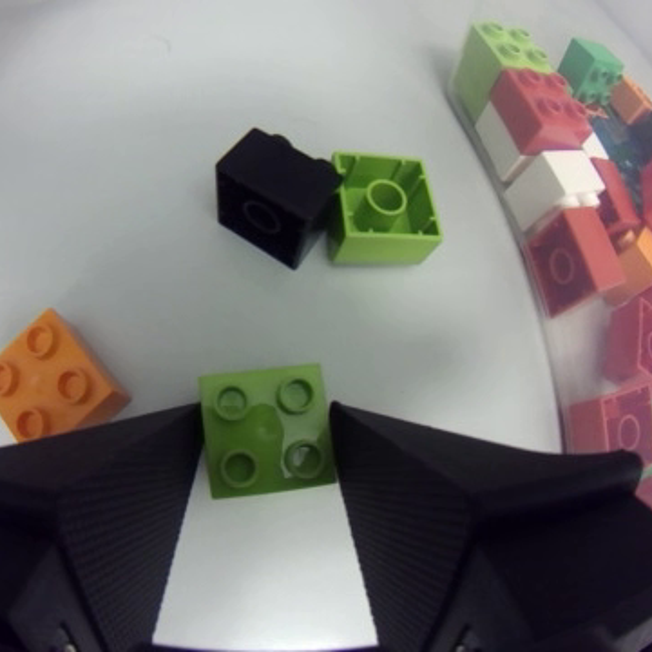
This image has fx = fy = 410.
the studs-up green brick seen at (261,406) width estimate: 4cm
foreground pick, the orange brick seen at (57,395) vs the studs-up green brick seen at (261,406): the orange brick
